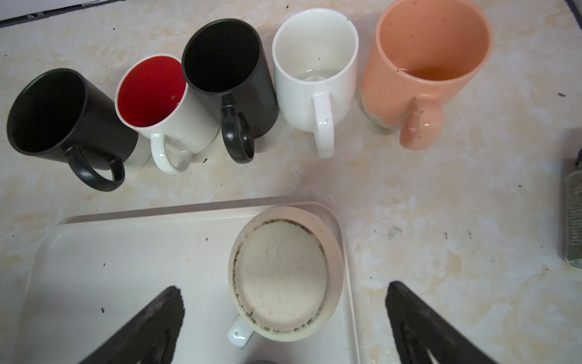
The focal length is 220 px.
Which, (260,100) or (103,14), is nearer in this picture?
(260,100)

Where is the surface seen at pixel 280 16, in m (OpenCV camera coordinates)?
(-0.016, -0.238, 0.320)

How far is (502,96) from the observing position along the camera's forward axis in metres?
0.26

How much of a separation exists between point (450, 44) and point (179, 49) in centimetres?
36.0

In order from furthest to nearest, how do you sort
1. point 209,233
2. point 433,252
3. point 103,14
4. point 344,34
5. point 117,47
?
point 103,14 > point 117,47 > point 209,233 > point 433,252 > point 344,34

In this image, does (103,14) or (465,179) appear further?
(103,14)

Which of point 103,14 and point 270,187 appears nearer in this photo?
point 270,187

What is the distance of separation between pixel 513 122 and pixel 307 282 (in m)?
0.29

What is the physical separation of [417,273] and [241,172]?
218 millimetres

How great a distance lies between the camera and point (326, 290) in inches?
5.61

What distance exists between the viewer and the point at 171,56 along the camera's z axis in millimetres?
223

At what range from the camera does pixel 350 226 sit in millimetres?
243

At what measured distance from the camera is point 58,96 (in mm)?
225

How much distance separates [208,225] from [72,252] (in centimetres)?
18.3

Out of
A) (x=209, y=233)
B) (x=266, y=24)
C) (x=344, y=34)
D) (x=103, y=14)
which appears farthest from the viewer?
(x=103, y=14)

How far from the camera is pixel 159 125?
0.21 m

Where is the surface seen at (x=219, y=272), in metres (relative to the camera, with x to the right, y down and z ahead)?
(-0.081, 0.095, 0.245)

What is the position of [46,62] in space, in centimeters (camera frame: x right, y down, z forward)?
(-43.2, -19.7, 35.6)

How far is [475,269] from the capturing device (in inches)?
8.78

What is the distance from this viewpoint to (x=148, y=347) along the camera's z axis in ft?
0.24

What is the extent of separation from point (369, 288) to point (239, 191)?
0.17 m

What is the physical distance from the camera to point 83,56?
1.143 ft

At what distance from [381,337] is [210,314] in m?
0.17
